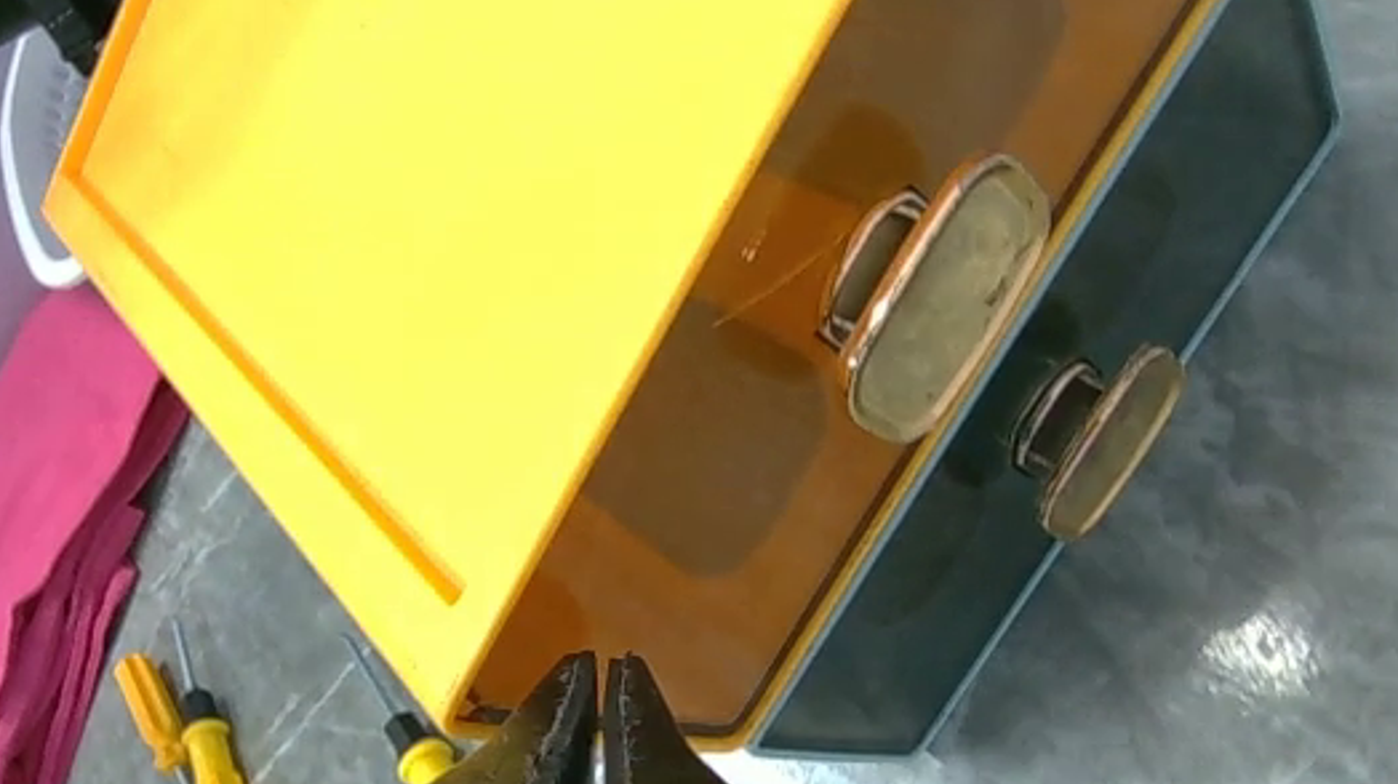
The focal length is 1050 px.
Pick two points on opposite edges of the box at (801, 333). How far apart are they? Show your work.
Actual span ~ 22.2 cm
Edge pixels: (140, 333), (1201, 333)
Span in the image = 1201 - 140 = 1061 px
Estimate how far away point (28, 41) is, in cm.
53.5
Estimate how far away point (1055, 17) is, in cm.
13.8
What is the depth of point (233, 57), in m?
0.22
